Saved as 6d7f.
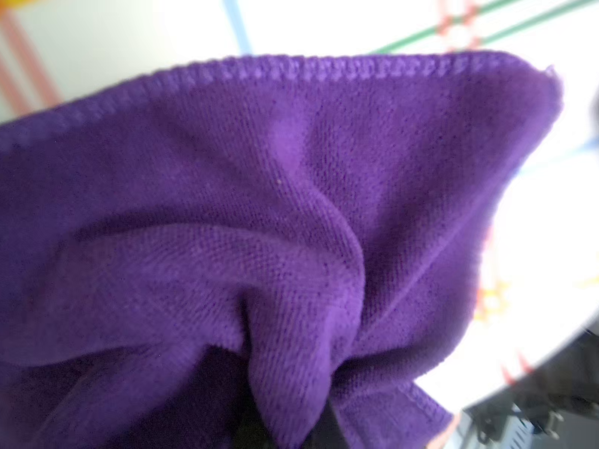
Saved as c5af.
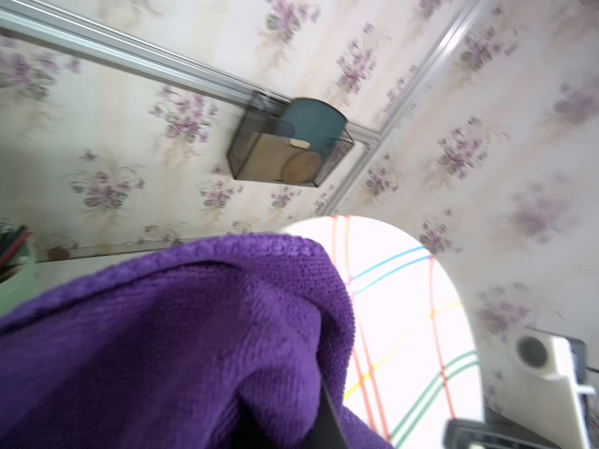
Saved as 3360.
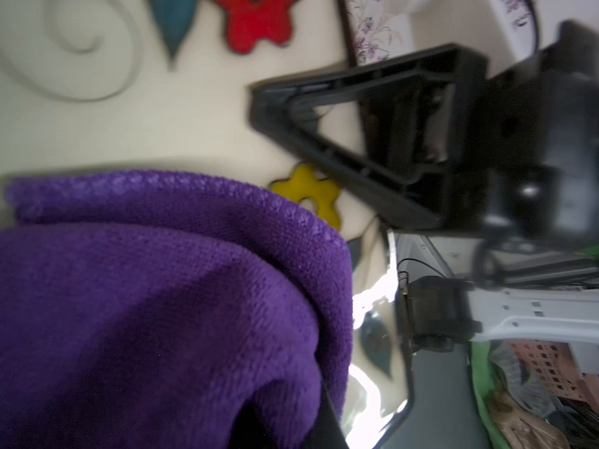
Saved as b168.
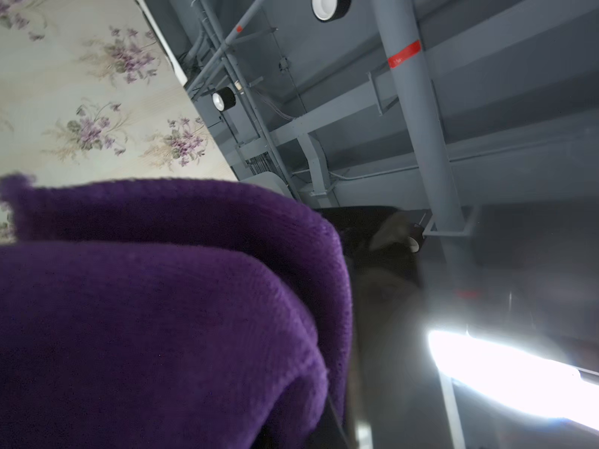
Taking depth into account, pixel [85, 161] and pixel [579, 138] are 216.8 centimetres apart.
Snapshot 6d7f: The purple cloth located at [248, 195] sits 6.5 centimetres from the camera.
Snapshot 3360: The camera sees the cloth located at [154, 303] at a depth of 5.6 centimetres.
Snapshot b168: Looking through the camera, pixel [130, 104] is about 60.4 centimetres away.
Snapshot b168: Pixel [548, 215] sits 167.5 centimetres from the camera.
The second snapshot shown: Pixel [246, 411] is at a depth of 5.9 centimetres.
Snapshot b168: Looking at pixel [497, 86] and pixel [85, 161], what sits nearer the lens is pixel [85, 161].
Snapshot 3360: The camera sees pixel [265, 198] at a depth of 6.9 centimetres.
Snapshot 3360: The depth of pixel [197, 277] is 6.0 centimetres.
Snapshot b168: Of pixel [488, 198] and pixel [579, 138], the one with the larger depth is pixel [488, 198].
